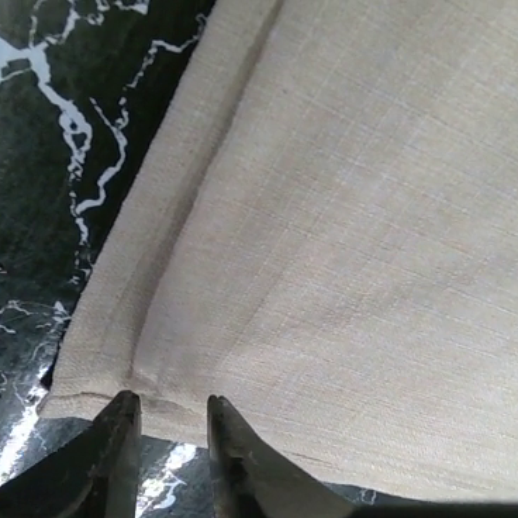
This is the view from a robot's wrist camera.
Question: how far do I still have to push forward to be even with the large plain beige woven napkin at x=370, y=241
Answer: 3.1 cm

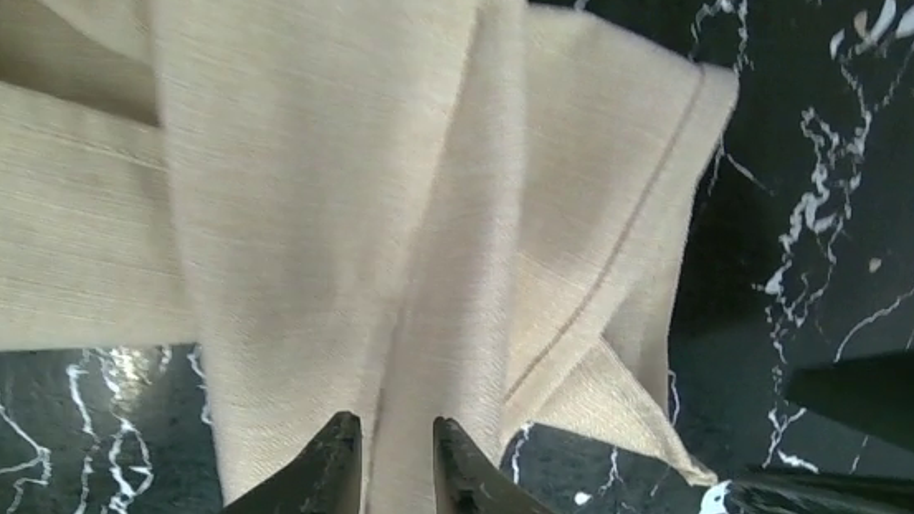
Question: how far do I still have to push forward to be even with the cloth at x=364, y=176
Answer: 4.1 cm

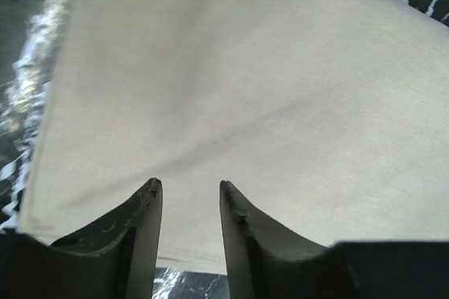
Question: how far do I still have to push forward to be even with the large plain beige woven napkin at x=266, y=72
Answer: 8.6 cm

